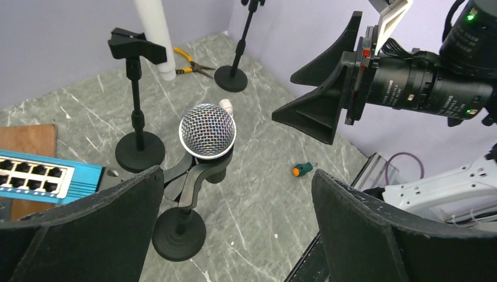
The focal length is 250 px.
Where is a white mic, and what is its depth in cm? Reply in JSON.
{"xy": [149, 20], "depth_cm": 32.5}
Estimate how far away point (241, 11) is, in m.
0.91
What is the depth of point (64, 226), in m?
0.07
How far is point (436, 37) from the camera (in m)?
0.58
